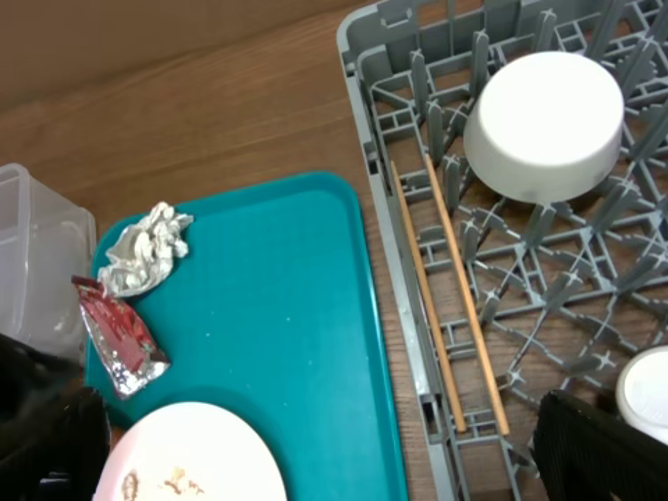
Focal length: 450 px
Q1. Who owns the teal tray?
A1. Can't tell from the photo

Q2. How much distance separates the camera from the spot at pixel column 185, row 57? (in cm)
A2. 58

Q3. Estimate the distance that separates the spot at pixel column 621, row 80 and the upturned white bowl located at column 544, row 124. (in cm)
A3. 11

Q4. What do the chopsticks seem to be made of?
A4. Wood or bamboo

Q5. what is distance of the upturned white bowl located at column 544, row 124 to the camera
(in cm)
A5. 33

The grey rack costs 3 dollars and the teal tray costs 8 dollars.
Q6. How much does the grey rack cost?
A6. 3 dollars

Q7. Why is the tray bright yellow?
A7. The tray is teal, not yellow.

